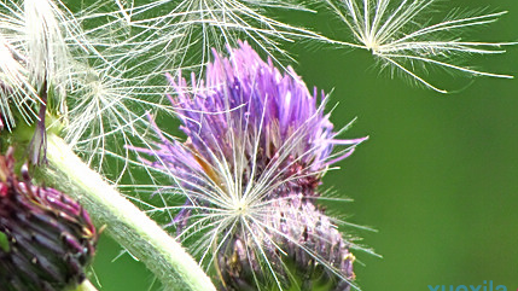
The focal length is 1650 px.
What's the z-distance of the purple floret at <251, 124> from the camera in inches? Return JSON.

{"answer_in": 6.7}

